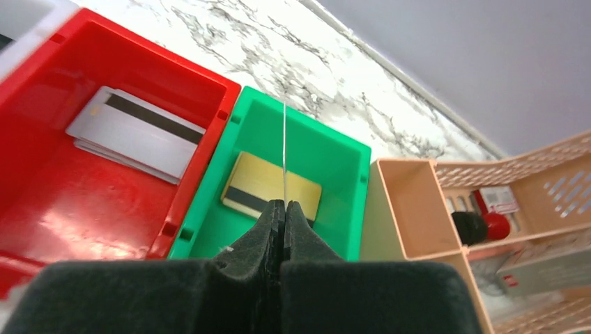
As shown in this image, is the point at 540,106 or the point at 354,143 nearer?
the point at 354,143

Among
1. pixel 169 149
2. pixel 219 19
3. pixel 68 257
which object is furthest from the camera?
pixel 219 19

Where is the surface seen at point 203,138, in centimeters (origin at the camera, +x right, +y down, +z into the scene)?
(-6.3, -2.1, 20.4)

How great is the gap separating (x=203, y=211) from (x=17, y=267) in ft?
0.332

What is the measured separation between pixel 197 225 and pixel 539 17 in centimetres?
45.4

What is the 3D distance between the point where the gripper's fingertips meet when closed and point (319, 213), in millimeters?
141

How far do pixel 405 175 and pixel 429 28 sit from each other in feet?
0.873

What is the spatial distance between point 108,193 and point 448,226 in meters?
0.278

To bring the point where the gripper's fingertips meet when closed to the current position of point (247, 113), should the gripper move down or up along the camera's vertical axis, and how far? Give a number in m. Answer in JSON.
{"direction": "up", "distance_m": 0.064}

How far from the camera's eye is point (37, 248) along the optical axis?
20.3 centimetres

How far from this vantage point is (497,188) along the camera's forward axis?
1.371 ft

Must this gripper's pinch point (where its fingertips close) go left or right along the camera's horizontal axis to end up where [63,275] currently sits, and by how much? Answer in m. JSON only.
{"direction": "left", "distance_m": 0.020}

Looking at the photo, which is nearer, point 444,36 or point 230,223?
point 230,223

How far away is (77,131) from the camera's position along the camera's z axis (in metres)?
0.230

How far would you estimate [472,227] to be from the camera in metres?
0.331

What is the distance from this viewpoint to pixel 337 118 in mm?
376

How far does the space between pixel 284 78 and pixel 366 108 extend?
119 mm

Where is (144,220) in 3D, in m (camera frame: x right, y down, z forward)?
(-0.120, 0.041, 0.237)

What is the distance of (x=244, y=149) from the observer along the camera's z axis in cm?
27.9

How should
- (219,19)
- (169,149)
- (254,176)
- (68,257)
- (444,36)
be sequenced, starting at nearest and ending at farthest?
(68,257) → (169,149) → (254,176) → (219,19) → (444,36)

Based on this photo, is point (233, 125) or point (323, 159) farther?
point (323, 159)

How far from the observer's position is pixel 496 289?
35.2 cm

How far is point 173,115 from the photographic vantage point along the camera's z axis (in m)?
0.267

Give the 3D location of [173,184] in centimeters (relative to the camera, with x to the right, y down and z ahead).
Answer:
(-10.6, 1.3, 25.7)

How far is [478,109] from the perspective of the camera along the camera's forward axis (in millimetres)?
483

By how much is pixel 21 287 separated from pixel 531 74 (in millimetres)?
570

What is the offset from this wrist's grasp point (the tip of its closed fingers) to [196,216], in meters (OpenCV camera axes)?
(-0.055, 0.010, 0.030)
